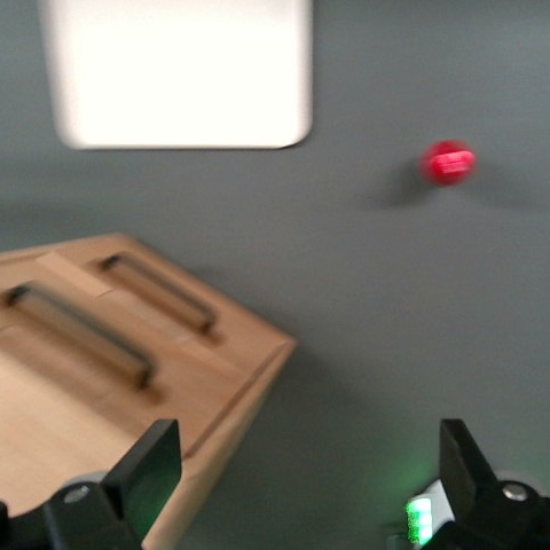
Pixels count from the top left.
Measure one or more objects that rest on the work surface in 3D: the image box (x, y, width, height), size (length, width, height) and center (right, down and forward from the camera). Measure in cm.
- red ball: [421, 140, 55, 46]; [6.3, 5.4, 8.0]; [21.8, -14.4, 53.9] cm

